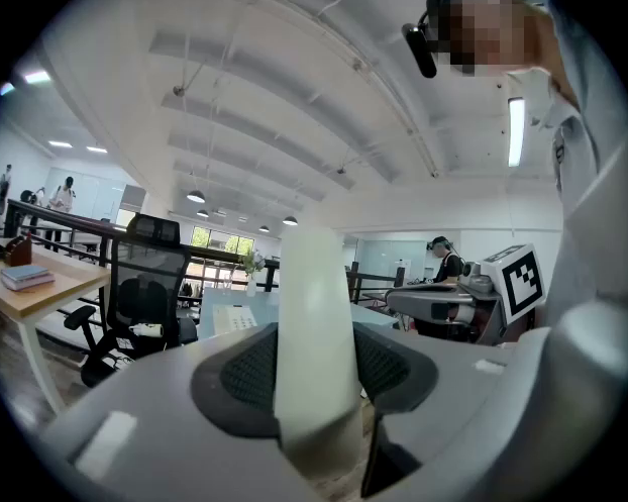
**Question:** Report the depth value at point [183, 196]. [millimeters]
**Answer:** Looks like 5106mm.

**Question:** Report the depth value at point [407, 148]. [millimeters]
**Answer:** Looks like 2437mm.

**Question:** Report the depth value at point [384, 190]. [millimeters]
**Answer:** Looks like 3863mm.

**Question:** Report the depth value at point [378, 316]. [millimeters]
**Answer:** Looks like 1025mm.

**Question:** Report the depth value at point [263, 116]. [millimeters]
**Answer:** Looks like 2490mm.

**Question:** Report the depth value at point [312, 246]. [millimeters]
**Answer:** Looks like 112mm.

